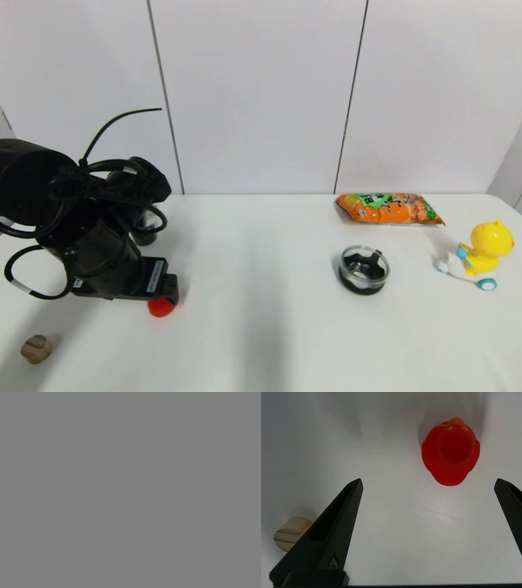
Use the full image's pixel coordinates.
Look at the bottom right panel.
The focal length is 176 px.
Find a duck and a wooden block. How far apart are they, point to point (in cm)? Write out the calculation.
Duck: at (450, 453), depth ≈ 11.8 cm
Wooden block: at (291, 533), depth ≈ 16.7 cm
Offset in the image plane ≈ 15.8 cm
Depth offset = 16.7 - 11.8 = 4.9 cm
Total distance = sqrt(offset in the image plane^2 + depth offset^2) = sqrt(15.8^2 + 4.9^2) = 16.5 cm
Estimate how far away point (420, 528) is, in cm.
19.1
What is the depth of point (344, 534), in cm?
8.7
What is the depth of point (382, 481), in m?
0.169
